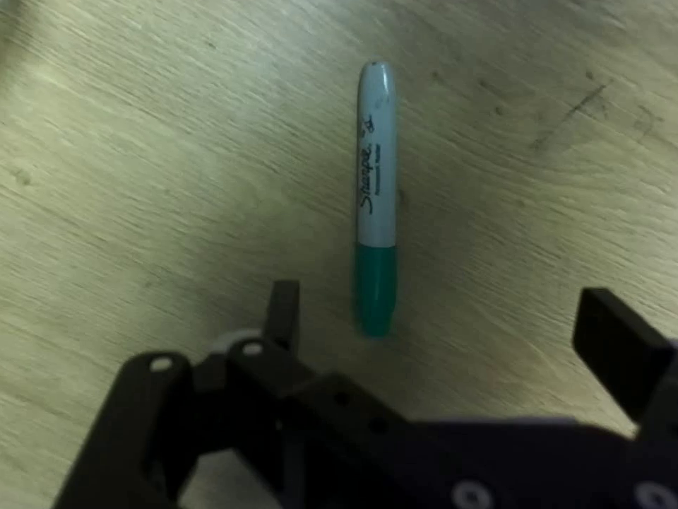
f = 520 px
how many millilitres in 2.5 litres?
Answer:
2500 mL
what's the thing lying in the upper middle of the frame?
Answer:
It's a Sharpie permanent marker.
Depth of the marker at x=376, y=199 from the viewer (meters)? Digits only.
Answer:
0.255
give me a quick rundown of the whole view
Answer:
A Sharpie permanent marker with a grey-white barrel and a teal green cap lies on a light wood-grain surface. Black gripper parts fill the bottom of the frame, with a finger on either side. The surface has some dark scuffs toward the upper right.
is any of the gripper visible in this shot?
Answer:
Yes, along the bottom.
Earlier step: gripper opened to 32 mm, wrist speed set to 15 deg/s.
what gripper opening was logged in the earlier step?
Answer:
32 mm
